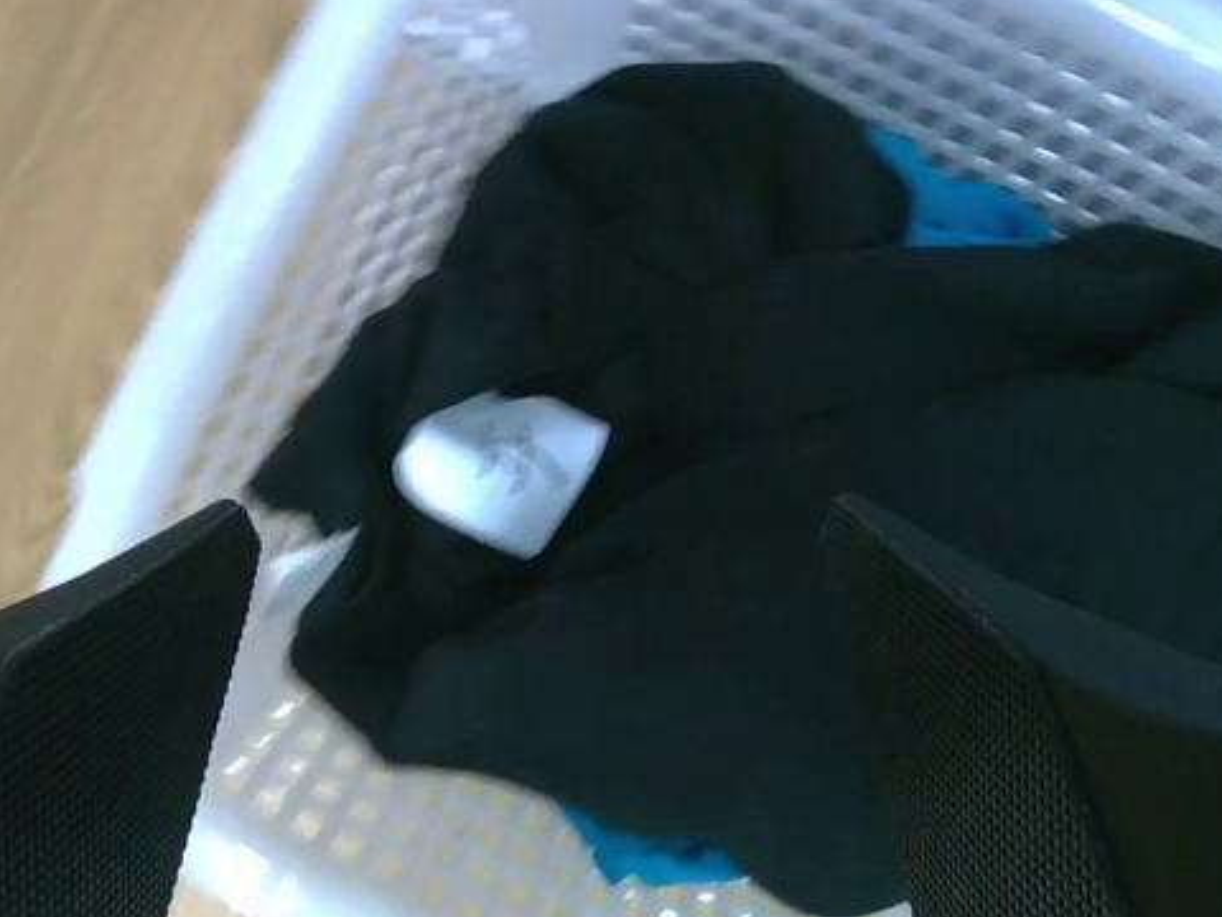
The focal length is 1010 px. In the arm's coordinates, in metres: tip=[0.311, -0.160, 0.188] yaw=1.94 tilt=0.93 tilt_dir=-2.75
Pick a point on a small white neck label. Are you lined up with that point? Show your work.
Small white neck label: at (502, 469)
Spot straight below the gripper: (567, 491)
Offset right in the picture ≈ -0.015 m
Offset up in the picture ≈ 0.006 m
Picture right, in the arm's axes = (cos(yaw), sin(yaw)) = (cos(1.94), sin(1.94)) = (-0.361, 0.933)
Picture up, in the arm's axes = (-sin(yaw), cos(yaw)) = (-0.933, -0.361)
Move = offset right × picture right + offset up × picture up = -0.015 × (-0.361, 0.933) + 0.006 × (-0.933, -0.361) = (0.000, -0.016) m
Target = tip + move = (0.311, -0.160) + (0.000, -0.016) = (0.311, -0.176) m
Length of the move = √(0.000² + (-0.016)²) = 0.016 m
Lined up (within 0.02 m)? 0.016 < 0.02, so yes
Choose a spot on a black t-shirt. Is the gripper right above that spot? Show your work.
Black t-shirt: at (818, 436)
Spot straight below the gripper: (567, 491)
Offset right in the picture ≈ 0.059 m
Offset up in the picture ≈ 0.013 m
Picture right, in the arm's axes = (cos(yaw), sin(yaw)) = (cos(1.94), sin(1.94)) = (-0.361, 0.933)
Picture up, in the arm's axes = (-sin(yaw), cos(yaw)) = (-0.933, -0.361)
Move = offset right × picture right + offset up × picture up = 0.059 × (-0.361, 0.933) + 0.013 × (-0.933, -0.361) = (-0.033, 0.050) m
Target = tip + move = (0.311, -0.160) + (-0.033, 0.050) = (0.278, -0.110) m
Length of the move = √((-0.033)² + 0.050²) = 0.060 m
Lined up (within 0.02 m)? 0.060 ≥ 0.02, so no
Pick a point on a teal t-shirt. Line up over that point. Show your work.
Teal t-shirt: at (945, 205)
Spot straight below the gripper: (567, 491)
Offset right in the picture ≈ 0.106 m
Offset up in the picture ≈ 0.077 m
Picture right, in the arm's axes = (cos(yaw), sin(yaw)) = (cos(1.94), sin(1.94)) = (-0.361, 0.933)
Picture up, in the arm's axes = (-sin(yaw), cos(yaw)) = (-0.933, -0.361)
Move = offset right × picture right + offset up × picture up = 0.106 × (-0.361, 0.933) + 0.077 × (-0.933, -0.361) = (-0.110, 0.071) m
Target = tip + move = (0.311, -0.160) + (-0.110, 0.071) = (0.201, -0.089) m
Length of the move = √((-0.110)² + 0.071²) = 0.131 m
Lined up already (within 0.02 m)? 0.131 ≥ 0.02, so no
